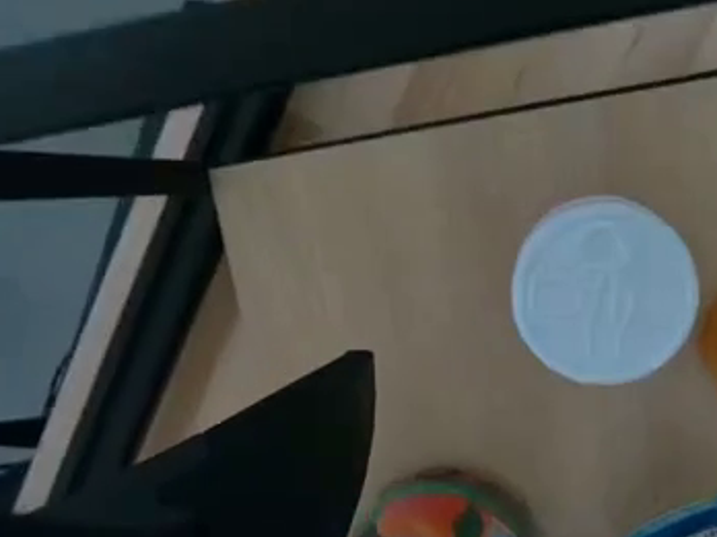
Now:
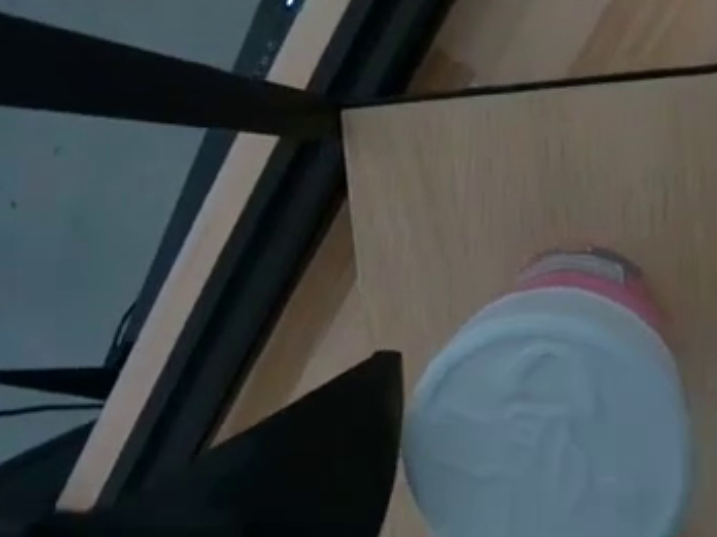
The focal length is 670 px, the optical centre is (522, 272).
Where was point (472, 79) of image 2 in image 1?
[321, 133]
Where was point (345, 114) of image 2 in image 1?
[212, 174]
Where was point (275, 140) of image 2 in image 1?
[164, 200]
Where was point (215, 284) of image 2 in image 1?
[127, 319]
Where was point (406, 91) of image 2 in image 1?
[268, 150]
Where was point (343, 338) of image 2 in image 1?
[239, 351]
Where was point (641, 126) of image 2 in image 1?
[425, 169]
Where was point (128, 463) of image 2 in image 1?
[69, 475]
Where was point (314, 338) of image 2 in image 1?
[216, 354]
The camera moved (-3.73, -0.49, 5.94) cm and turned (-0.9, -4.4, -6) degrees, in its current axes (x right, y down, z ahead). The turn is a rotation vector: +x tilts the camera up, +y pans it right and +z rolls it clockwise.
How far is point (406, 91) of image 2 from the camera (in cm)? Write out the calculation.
In image 1: (268, 150)
Lens distortion: small
With the camera's turn undone = (268, 150) rotated by (0.9, 4.4, 6) degrees = (339, 120)
Shift in x = 339 - 406 = -67 px
Pixels from centre = 339 - 522 = -183 px
Depth = (focal length · move right - pixels from centre · move ahead) / shift = (670 · (-3.73) - (-183) · 5.94) / (-67) = (-2499.1 - (-1087.02)) / (-67) = -1412.08 / (-67) = 21.1 cm
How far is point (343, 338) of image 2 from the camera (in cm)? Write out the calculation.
In image 1: (239, 351)
Lens distortion: small
With the camera's turn undone = (239, 351) rotated by (0.9, 4.4, 6) degrees = (292, 312)
Shift in x = 292 - 343 = -51 px
Pixels from centre = 292 - 522 = -230 px
Depth = (focal length · move right - pixels from centre · move ahead) / shift = (670 · (-3.73) - (-230) · 5.94) / (-51) = (-2499.1 - (-1366.2)) / (-51) = -1132.9 / (-51) = 22.2 cm
